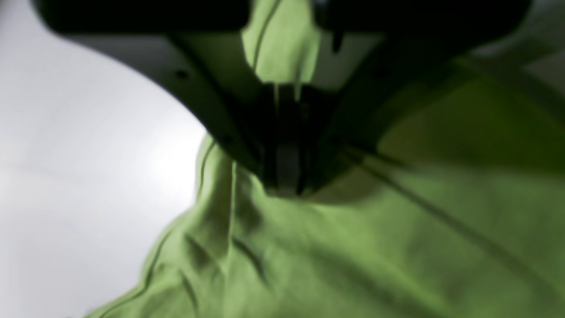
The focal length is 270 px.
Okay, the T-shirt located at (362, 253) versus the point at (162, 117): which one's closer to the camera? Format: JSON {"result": "T-shirt located at (362, 253)"}
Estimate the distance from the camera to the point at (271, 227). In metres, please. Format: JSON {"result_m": 0.122}
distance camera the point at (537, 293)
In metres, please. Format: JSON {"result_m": 0.077}
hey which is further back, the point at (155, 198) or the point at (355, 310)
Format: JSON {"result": "point at (155, 198)"}
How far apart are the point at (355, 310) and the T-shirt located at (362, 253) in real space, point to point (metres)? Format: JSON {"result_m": 0.019}
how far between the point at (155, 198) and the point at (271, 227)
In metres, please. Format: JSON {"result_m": 0.084}
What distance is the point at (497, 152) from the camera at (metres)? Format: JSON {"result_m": 0.088}
